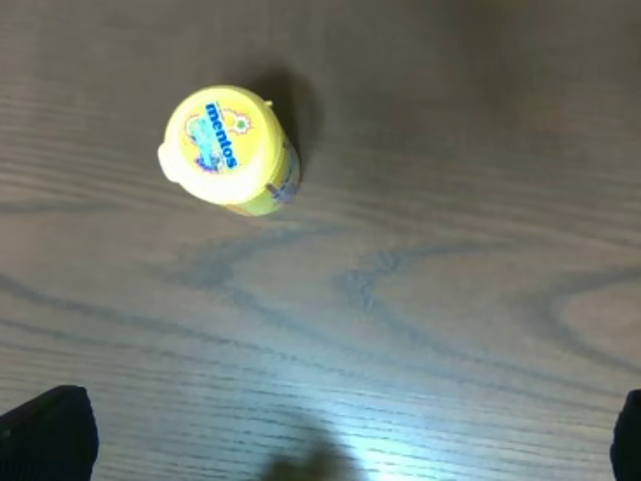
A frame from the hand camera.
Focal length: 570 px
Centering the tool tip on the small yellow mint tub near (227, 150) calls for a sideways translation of 5.6 cm left.
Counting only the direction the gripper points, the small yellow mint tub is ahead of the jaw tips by 17.8 cm.
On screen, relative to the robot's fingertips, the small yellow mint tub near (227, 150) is higher.
